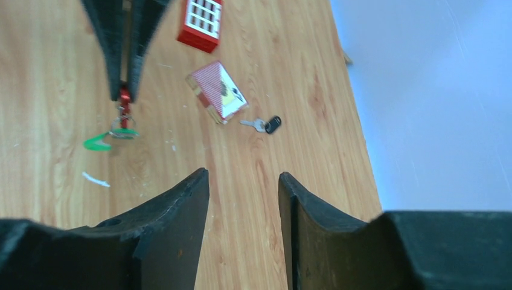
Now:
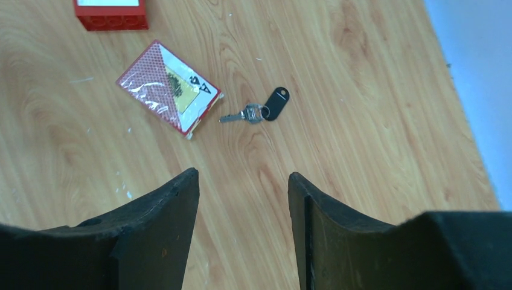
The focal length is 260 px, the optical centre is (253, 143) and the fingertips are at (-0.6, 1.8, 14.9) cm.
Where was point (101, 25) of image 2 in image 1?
[188, 40]
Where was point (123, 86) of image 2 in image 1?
[190, 79]
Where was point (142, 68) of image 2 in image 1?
[206, 73]
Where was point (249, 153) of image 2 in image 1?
[253, 149]
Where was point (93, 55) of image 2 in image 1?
[175, 54]
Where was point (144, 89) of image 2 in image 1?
[204, 85]
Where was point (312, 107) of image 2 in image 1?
[292, 135]
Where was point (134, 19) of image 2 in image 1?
[208, 44]
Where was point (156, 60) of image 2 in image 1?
[215, 71]
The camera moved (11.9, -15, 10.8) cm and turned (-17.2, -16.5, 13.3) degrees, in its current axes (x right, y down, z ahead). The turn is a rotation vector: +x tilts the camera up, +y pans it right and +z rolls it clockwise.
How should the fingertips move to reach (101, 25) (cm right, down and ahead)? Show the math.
In image 1: (188, 40)
Lens distortion: small
Corrected for the turn = (188, 40) rotated by (17.2, 16.5, -13.3) degrees = (225, -45)
Shift in x = 225 − 101 = 124 px
Pixels from centre = 225 − 253 = -28 px
Depth = (focal length × move right − pixels from centre × move ahead) ÷ shift = (260 × 11.9 − (-28) × 10.8) ÷ 124 = (3094 − (-302.4)) ÷ 124 = 3396.4 ÷ 124 = 27.4 cm
Right of the camera ≈ -16.3 cm
Down from the camera ≈ -12.6 cm
Offset = (right, down, depth) − fingertips = (-16.3, -12.6, 27.4) − (-0.6, 1.8, 14.9) = (-15.7, -14.4, 12.5) cm
Is that point where the fingertips would close? no
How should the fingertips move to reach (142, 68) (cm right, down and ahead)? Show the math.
In image 1: (206, 73)
Lens distortion: small
Corrected for the turn = (206, 73) rotated by (17.2, 16.5, -13.3) degrees = (254, -12)
Shift in x = 254 − 142 = 112 px
Pixels from centre = 254 − 253 = 1 px
Depth = (focal length × move right − pixels from centre × move ahead) ÷ shift = (260 × 11.9 − 1 × 10.8) ÷ 112 = (3094 − 10.8) ÷ 112 = 3083.2 ÷ 112 = 27.5 cm
Right of the camera ≈ -11.9 cm
Down from the camera ≈ -8.0 cm
Offset = (right, down, depth) − fingertips = (-11.9, -8.0, 27.5) − (-0.6, 1.8, 14.9) = (-11.3, -9.8, 12.6) cm
Is that point where the fingertips would close? no
